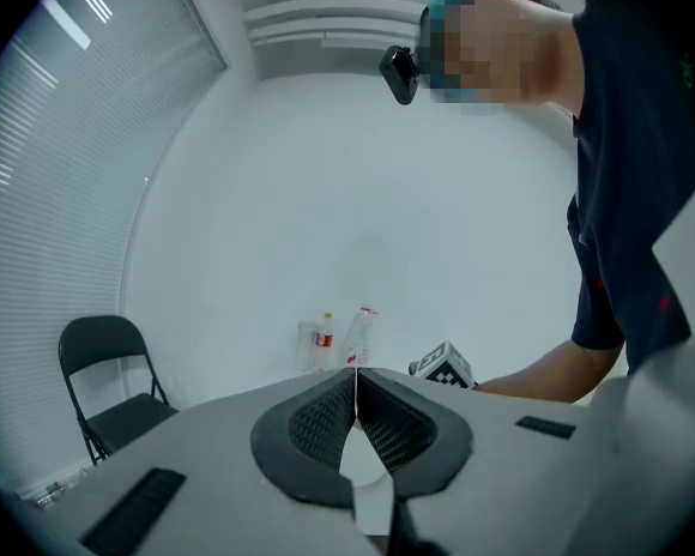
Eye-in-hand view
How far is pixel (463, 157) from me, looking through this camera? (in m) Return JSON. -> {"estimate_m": 0.806}
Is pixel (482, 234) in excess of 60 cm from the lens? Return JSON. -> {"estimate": true}
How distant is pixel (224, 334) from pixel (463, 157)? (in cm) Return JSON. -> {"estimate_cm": 155.8}
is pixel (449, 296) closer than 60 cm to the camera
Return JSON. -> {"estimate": false}
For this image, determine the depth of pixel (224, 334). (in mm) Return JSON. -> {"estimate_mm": 740}
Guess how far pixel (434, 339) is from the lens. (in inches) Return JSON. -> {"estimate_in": 27.2}
